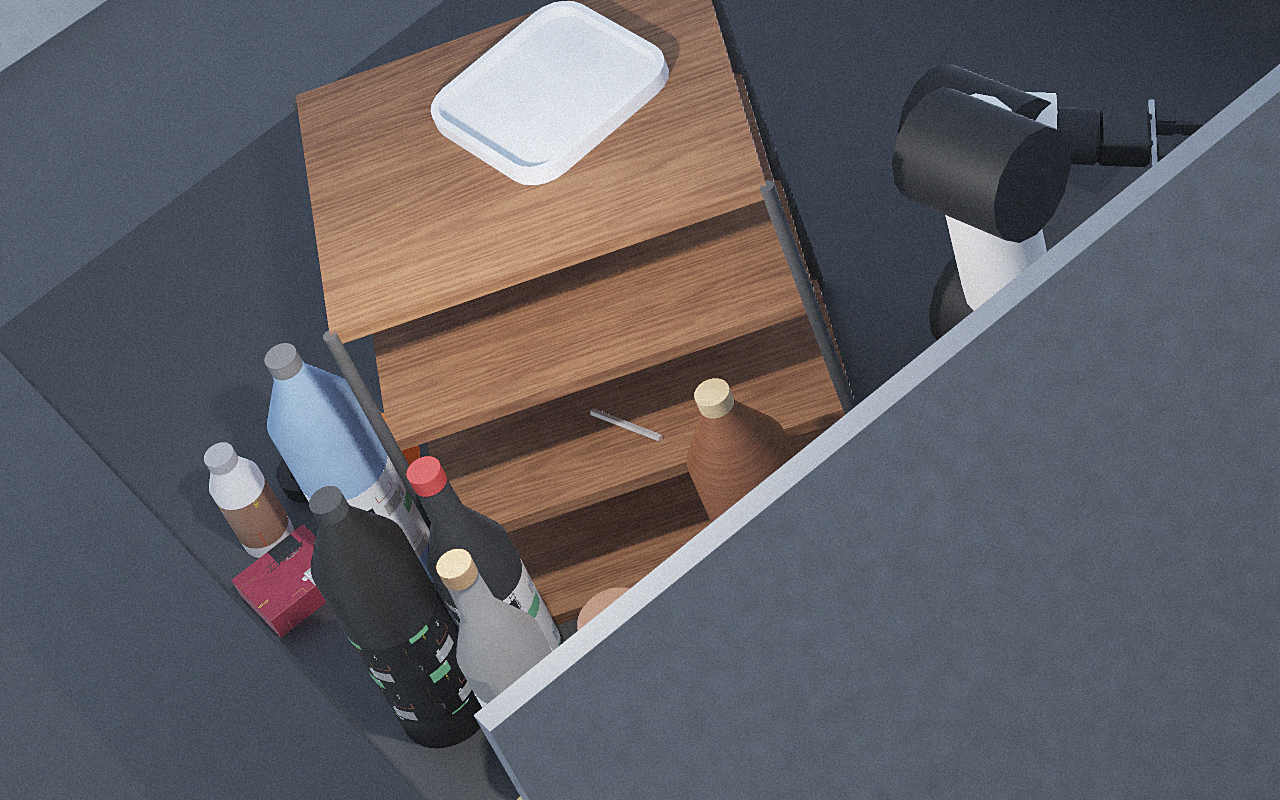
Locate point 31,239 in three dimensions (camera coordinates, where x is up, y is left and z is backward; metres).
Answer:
(0.244, 0.923, -4.689)

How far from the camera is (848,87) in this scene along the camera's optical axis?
3210 millimetres

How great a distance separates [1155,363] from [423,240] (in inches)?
25.13

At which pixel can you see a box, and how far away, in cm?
(282, 582), 295.1 cm

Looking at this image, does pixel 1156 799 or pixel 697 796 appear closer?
pixel 697 796

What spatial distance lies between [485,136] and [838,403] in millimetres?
390

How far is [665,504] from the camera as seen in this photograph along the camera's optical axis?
2893 millimetres

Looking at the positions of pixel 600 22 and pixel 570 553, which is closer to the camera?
pixel 600 22

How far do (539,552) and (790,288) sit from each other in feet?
1.394

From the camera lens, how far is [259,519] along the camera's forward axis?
9.775 feet

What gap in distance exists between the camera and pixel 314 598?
294.4 centimetres

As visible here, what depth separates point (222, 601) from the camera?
13.410 ft

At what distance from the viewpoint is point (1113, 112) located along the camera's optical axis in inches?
113.96

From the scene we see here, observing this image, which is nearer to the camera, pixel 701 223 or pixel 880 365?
pixel 701 223

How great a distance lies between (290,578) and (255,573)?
40 millimetres

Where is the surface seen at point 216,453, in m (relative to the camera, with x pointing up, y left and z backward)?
(-0.051, 0.404, -2.944)

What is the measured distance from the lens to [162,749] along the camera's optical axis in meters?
3.950

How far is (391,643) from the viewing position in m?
2.683
